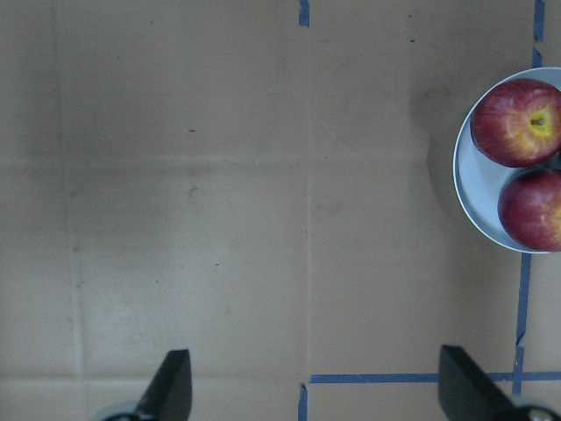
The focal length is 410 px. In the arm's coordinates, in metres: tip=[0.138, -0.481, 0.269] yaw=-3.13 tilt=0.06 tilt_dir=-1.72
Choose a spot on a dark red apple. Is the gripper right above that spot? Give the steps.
Dark red apple: at (517, 118)
Spot straight below the gripper: (293, 254)
Gap right in the picture ~ 0.192 m
Gap up in the picture ~ 0.126 m
Picture right, in the arm's axes = (cos(yaw), sin(yaw)) = (cos(-3.13), sin(-3.13)) = (-1.000, -0.012)
Picture up, in the arm's axes = (-sin(yaw), cos(yaw)) = (0.012, -1.000)
Move = gap right * picture right + gap up * picture up = 0.192 * (-1.000, -0.012) + 0.126 * (0.012, -1.000) = (-0.190, -0.128) m
Goal = tip + move = (0.138, -0.481) + (-0.190, -0.128) = (-0.052, -0.609) m
Distance to move = sqrt((-0.190)**2 + (-0.128)**2) = 0.229 m
Lined up (within 0.02 m)? 0.229 >= 0.02, so no
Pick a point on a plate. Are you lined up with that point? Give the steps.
Plate: at (479, 179)
Spot straight below the gripper: (293, 254)
Gap right in the picture ~ 0.191 m
Gap up in the picture ~ 0.076 m
Picture right, in the arm's axes = (cos(yaw), sin(yaw)) = (cos(-3.13), sin(-3.13)) = (-1.000, -0.012)
Picture up, in the arm's axes = (-sin(yaw), cos(yaw)) = (0.012, -1.000)
Move = gap right * picture right + gap up * picture up = 0.191 * (-1.000, -0.012) + 0.076 * (0.012, -1.000) = (-0.190, -0.078) m
Goal = tip + move = (0.138, -0.481) + (-0.190, -0.078) = (-0.052, -0.559) m
Distance to move = sqrt((-0.190)**2 + (-0.078)**2) = 0.205 m
Lined up (within 0.02 m)? 0.205 >= 0.02, so no
